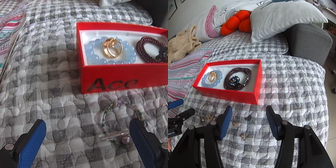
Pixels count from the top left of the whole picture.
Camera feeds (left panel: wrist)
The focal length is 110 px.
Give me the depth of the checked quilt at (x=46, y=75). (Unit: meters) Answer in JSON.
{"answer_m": 0.193}

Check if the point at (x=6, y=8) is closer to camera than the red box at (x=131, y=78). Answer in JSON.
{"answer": false}

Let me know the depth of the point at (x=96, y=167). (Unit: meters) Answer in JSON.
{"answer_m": 0.122}

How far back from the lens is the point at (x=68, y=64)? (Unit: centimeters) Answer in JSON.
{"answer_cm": 20.9}

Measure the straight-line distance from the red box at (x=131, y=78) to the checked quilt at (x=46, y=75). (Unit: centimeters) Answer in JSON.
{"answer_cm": 12.5}

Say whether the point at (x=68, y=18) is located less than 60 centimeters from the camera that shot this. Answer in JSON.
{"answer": true}

